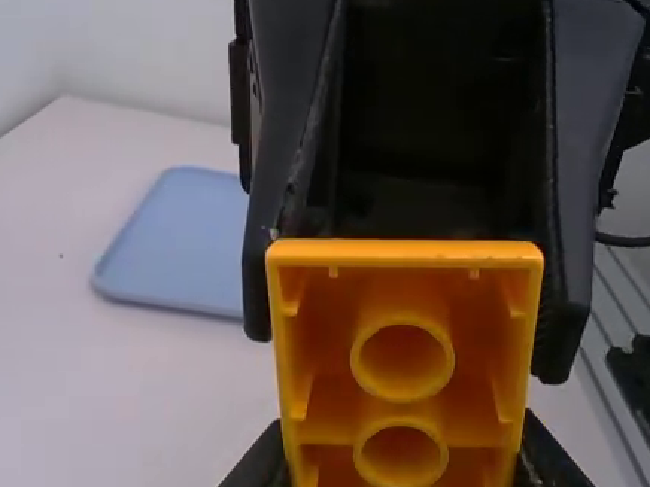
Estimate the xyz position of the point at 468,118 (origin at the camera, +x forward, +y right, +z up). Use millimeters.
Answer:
(138, 35, 30)

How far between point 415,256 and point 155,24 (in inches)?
34.11

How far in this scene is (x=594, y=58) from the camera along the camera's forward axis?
10.2 centimetres

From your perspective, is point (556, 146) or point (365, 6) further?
point (365, 6)

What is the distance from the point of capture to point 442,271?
0.07 metres

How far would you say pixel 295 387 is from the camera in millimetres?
77

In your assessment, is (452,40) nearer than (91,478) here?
Yes

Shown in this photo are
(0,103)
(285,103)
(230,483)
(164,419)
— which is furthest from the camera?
(0,103)

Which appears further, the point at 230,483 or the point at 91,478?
the point at 91,478

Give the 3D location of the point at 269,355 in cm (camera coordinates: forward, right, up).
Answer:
(50.8, -4.7, -9.6)

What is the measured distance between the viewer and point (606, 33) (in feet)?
0.35

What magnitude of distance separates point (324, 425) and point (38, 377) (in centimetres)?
43.1

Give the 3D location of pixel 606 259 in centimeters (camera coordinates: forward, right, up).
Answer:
(72.7, 36.8, -2.2)

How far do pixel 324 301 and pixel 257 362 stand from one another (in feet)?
1.44

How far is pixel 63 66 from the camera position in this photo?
0.88 metres

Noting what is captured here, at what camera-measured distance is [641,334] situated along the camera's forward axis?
1.939 feet

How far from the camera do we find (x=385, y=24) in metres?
0.13

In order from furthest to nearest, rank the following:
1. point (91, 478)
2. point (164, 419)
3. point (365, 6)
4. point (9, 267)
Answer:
1. point (9, 267)
2. point (164, 419)
3. point (91, 478)
4. point (365, 6)

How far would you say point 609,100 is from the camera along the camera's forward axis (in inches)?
3.73

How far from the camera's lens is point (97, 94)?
900mm

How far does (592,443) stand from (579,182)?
480mm

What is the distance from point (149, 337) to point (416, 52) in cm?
42.5

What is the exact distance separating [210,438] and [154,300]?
15.3 centimetres
